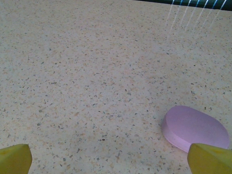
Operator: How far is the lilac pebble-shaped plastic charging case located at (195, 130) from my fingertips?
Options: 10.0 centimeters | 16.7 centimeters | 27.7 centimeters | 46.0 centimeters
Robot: 10.0 centimeters
